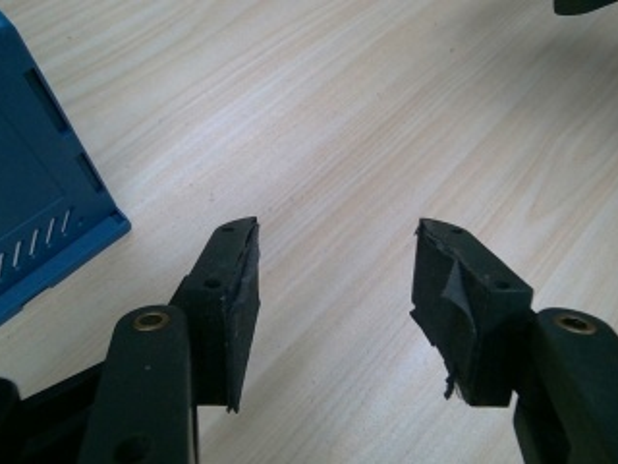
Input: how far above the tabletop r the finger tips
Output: 0.061 metres.
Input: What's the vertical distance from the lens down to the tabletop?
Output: 0.165 metres.
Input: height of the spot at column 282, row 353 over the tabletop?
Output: 0.000 metres.
